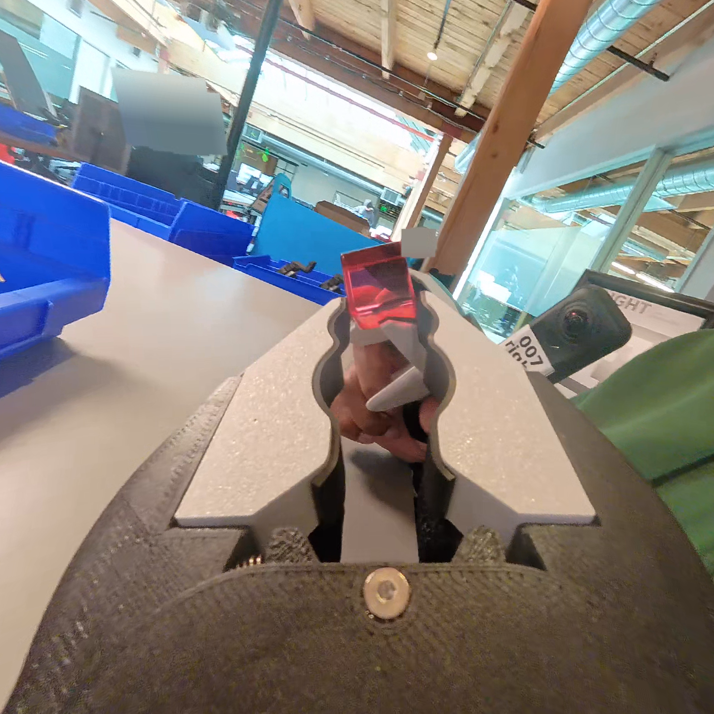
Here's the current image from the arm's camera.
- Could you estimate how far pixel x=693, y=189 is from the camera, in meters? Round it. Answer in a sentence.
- Pixel x=693, y=189 lies at roughly 2.7 m from the camera.
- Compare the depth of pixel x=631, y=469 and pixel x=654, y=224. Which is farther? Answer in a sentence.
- Checking pixel x=631, y=469 against pixel x=654, y=224, the farther from the camera turns out to be pixel x=654, y=224.
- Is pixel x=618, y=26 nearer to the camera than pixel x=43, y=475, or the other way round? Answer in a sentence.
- In the comparison between pixel x=43, y=475 and pixel x=618, y=26, the closer to the camera is pixel x=43, y=475.
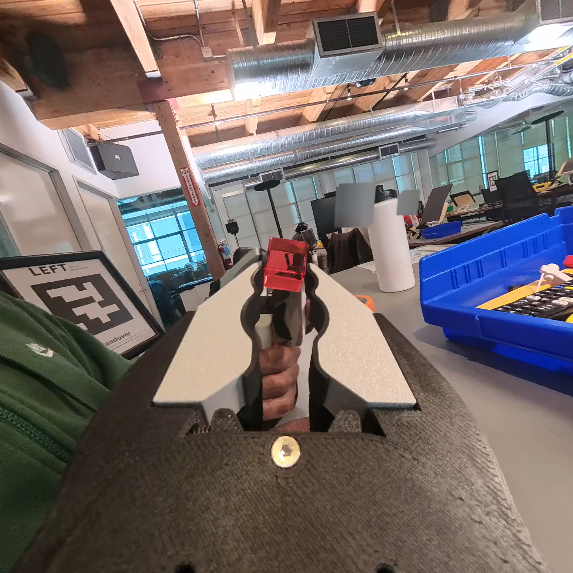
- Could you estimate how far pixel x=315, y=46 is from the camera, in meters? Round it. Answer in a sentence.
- Pixel x=315, y=46 lies at roughly 2.2 m from the camera.
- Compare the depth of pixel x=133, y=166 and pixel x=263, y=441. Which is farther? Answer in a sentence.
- Checking pixel x=133, y=166 against pixel x=263, y=441, the farther from the camera turns out to be pixel x=133, y=166.
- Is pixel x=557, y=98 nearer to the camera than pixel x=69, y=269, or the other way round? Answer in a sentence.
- In the comparison between pixel x=69, y=269 and pixel x=557, y=98, the closer to the camera is pixel x=69, y=269.
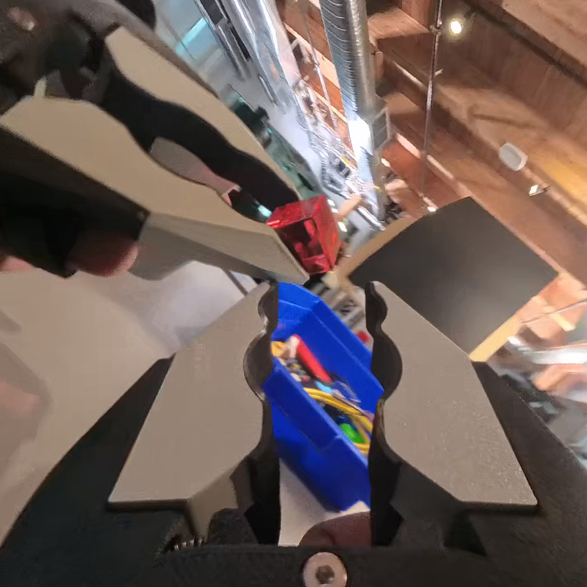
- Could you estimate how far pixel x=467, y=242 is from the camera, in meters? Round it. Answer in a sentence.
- Pixel x=467, y=242 lies at roughly 0.8 m from the camera.
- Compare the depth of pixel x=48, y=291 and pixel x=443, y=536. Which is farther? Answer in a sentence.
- Checking pixel x=48, y=291 against pixel x=443, y=536, the farther from the camera turns out to be pixel x=48, y=291.
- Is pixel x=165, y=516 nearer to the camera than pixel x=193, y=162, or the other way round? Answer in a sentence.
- In the comparison between pixel x=193, y=162 and pixel x=165, y=516, the closer to the camera is pixel x=165, y=516.
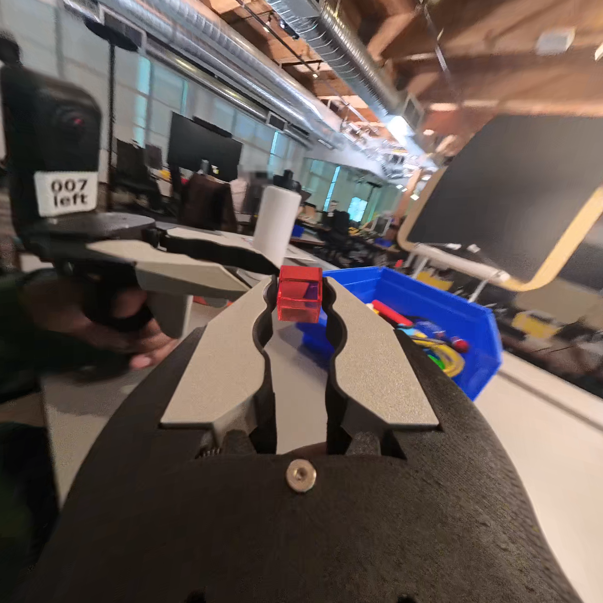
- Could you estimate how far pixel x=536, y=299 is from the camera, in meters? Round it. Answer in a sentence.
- Pixel x=536, y=299 lies at roughly 1.5 m from the camera.
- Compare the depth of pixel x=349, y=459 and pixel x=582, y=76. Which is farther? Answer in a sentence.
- Checking pixel x=349, y=459 against pixel x=582, y=76, the farther from the camera turns out to be pixel x=582, y=76.
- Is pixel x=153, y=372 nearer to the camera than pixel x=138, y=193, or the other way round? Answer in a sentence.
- In the comparison between pixel x=138, y=193 and pixel x=153, y=372, the closer to the camera is pixel x=153, y=372.
